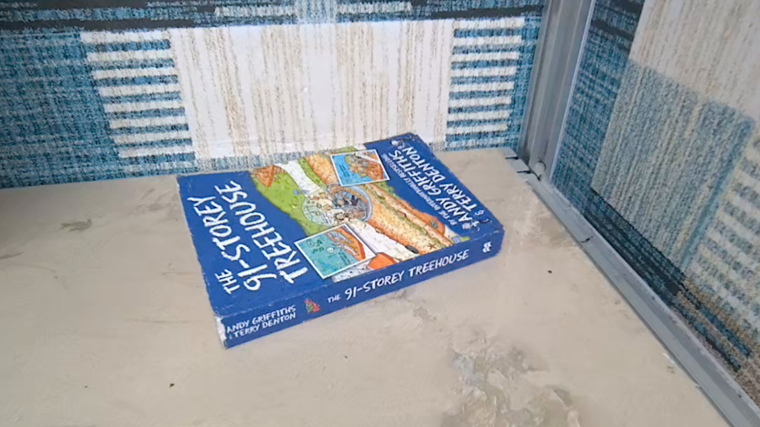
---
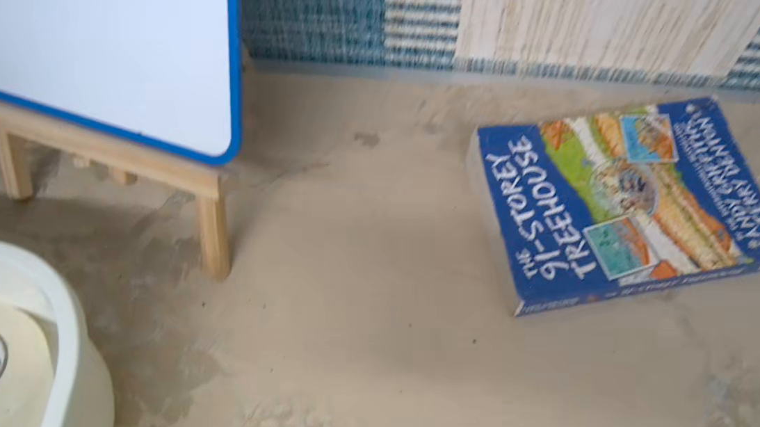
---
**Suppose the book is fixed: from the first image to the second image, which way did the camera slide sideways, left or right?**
Left

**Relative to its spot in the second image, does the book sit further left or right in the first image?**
Left

